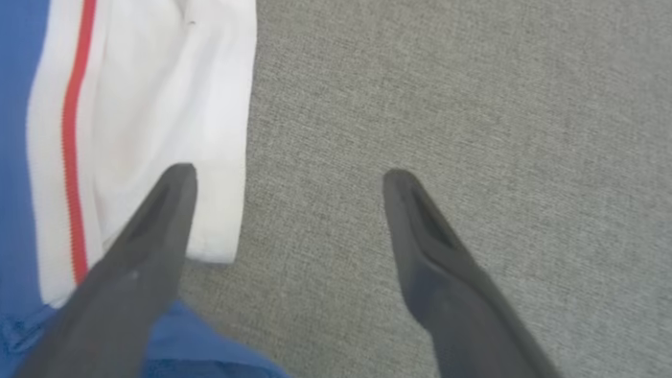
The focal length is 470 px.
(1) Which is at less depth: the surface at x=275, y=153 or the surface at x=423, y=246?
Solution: The surface at x=423, y=246
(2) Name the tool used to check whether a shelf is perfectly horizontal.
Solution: A spirit level
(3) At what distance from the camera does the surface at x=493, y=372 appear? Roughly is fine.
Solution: ~0.07 meters
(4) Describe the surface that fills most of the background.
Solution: A grey, woven-looking fabric surface
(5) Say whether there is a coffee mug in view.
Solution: No, there is no coffee mug in view.
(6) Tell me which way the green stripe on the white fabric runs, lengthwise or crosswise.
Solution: The stripe is red, not green; it runs lengthwise.
